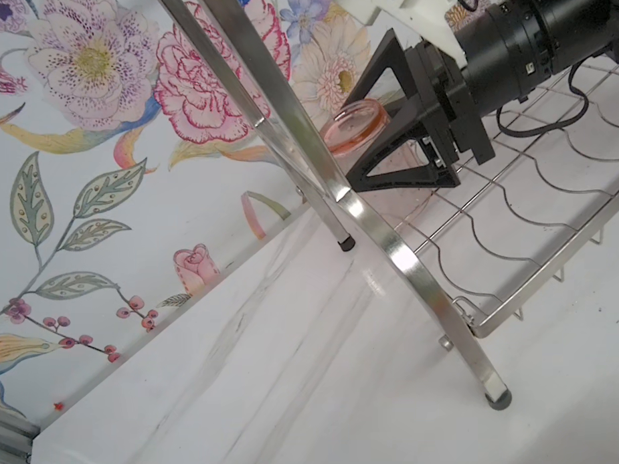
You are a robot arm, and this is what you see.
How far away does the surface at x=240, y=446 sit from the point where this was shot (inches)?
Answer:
~14.9 inches
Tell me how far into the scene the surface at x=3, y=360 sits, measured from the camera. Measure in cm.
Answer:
~56.0 centimeters
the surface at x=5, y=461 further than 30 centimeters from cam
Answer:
yes
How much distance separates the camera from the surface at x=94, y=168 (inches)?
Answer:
~20.4 inches
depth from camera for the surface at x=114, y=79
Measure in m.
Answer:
~0.496 meters
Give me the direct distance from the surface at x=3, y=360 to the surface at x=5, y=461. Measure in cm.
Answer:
~11.4 centimeters
